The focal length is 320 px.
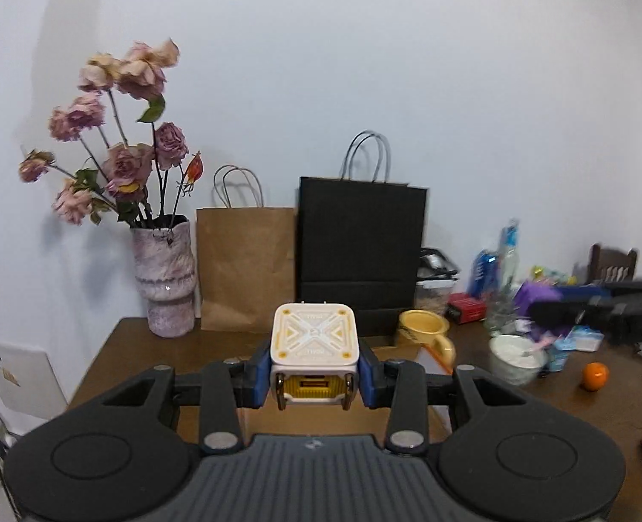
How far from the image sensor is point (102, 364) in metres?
0.485

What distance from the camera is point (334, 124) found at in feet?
2.103

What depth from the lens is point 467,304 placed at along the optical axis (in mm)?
768

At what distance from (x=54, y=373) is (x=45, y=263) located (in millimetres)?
383

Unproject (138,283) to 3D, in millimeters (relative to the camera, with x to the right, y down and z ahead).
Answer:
(-367, 43, 565)

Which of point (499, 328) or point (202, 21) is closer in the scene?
point (202, 21)

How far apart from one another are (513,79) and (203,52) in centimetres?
79.5

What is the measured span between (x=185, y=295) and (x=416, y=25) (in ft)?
2.659

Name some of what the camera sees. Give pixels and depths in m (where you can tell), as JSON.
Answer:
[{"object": "brown paper bag", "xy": [245, 266], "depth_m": 0.641}, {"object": "wooden table", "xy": [155, 347], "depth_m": 0.571}, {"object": "box", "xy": [317, 420], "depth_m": 0.438}, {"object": "lid", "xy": [438, 274], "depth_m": 0.688}, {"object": "yellow mug", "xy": [424, 330]}, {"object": "black paper bag", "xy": [360, 249], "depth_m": 0.627}]

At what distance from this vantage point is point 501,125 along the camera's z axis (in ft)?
2.291

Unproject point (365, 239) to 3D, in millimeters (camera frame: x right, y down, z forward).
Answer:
(87, -42, 622)

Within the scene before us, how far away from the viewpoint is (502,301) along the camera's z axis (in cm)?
75.0

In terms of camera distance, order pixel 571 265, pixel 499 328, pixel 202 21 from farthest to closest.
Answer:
pixel 571 265
pixel 499 328
pixel 202 21

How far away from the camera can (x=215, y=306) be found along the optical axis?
2.160 feet

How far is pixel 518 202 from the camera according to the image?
782mm

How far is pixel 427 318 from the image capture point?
62.8 centimetres

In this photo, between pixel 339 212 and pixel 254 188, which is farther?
pixel 254 188

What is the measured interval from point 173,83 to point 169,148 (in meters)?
0.254
